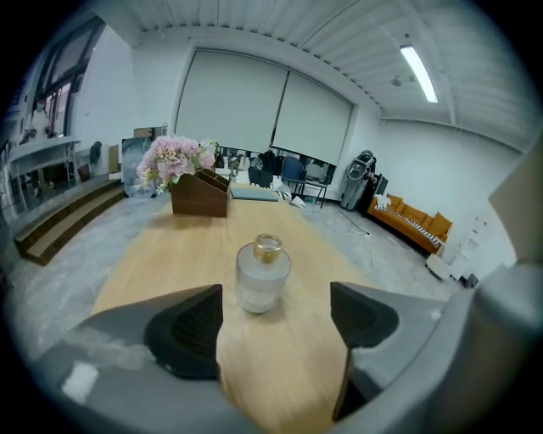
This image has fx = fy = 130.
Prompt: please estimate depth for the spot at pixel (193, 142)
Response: In camera coordinates, the spot at pixel (193, 142) has a depth of 22.7 cm.

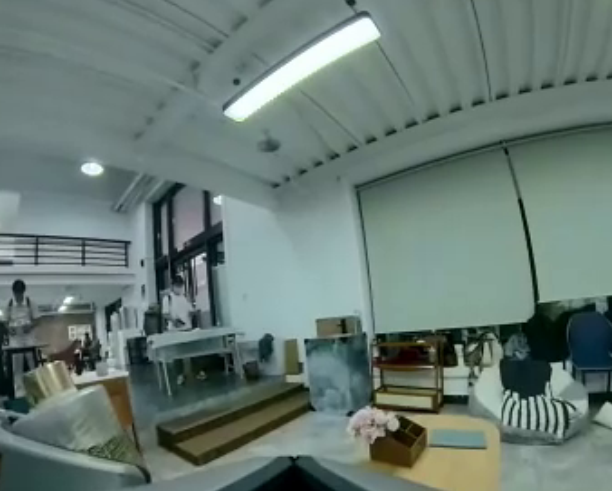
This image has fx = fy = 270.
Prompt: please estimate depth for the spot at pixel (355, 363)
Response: In camera coordinates, the spot at pixel (355, 363) has a depth of 239.4 cm.

